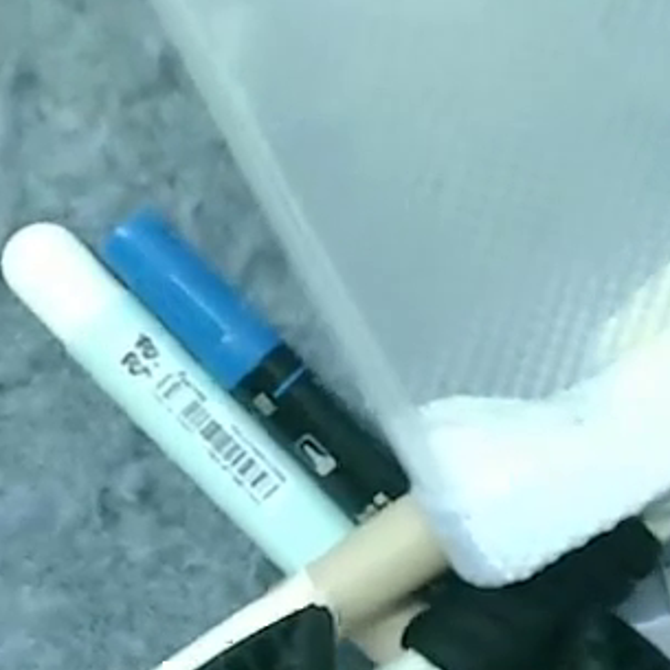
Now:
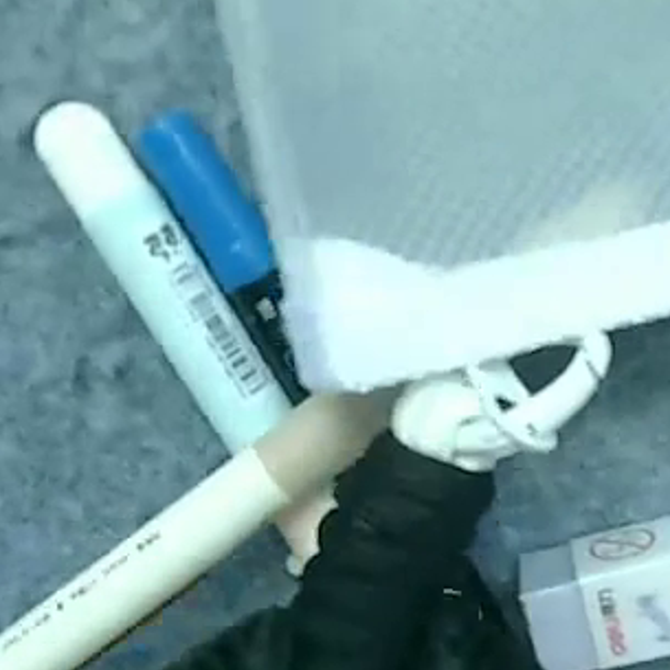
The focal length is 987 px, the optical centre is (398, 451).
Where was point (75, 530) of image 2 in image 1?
[141, 665]
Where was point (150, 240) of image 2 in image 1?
[127, 359]
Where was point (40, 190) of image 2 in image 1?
[22, 325]
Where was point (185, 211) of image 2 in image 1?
[166, 314]
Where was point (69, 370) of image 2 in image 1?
[94, 504]
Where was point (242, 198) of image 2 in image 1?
[221, 286]
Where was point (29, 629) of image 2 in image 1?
out of view
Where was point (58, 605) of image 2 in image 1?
out of view
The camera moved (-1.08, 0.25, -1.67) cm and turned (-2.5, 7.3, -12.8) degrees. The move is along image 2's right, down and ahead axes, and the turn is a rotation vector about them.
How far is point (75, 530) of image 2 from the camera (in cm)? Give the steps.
Same point in image 1: (141, 665)
Lens distortion: small
With the camera's turn undone = (141, 665) rotated by (2.5, -7.3, 12.8) degrees = (-34, 551)
Shift in x = -34 - 75 = -109 px
Pixels from centre = -34 - 398 = -432 px
Depth = (focal length × move right - pixels from centre × move ahead) / shift = (987 × (-1.08) - (-432) × (-1.67)) / (-109) = (-1065.96 - 721.44) / (-109) = -1787.4 / (-109) = 16.4 cm
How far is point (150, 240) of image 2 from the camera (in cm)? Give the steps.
Same point in image 1: (127, 359)
Lens distortion: small
With the camera's turn undone = (127, 359) rotated by (2.5, -7.3, 12.8) degrees = (19, 235)
Shift in x = 19 - 150 = -131 px
Pixels from centre = 19 - 398 = -379 px
Depth = (focal length × move right - pixels from centre × move ahead) / shift = (987 × (-1.08) - (-379) × (-1.67)) / (-131) = (-1065.96 - 632.93) / (-131) = -1698.89 / (-131) = 13.0 cm
